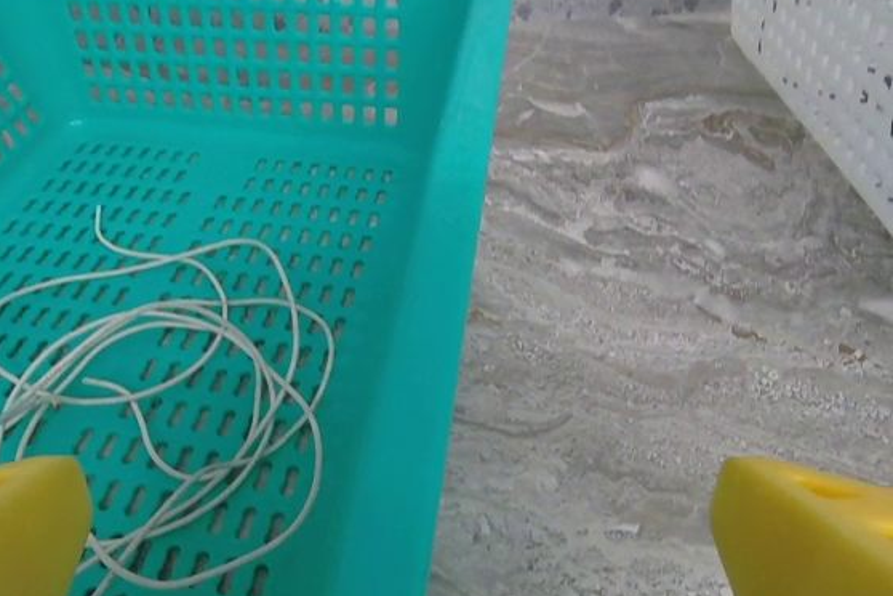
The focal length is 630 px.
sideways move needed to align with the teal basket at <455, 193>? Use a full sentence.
The lateral move that lines the hand up with the teal basket at <455, 193> is 1.4 centimetres right.
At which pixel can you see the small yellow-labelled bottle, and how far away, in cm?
This photo doesn't show any small yellow-labelled bottle.
